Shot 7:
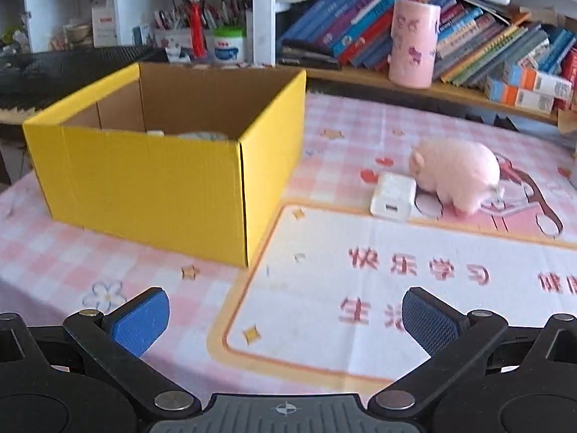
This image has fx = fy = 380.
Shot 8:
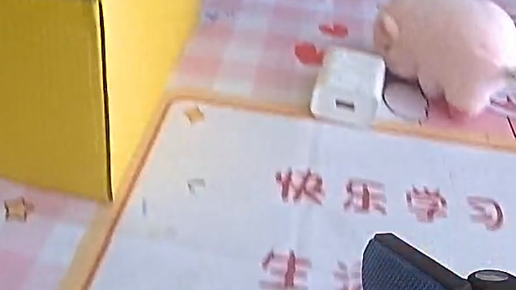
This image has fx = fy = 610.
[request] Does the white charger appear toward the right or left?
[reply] right
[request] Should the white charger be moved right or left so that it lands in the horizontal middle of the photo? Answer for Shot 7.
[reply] left
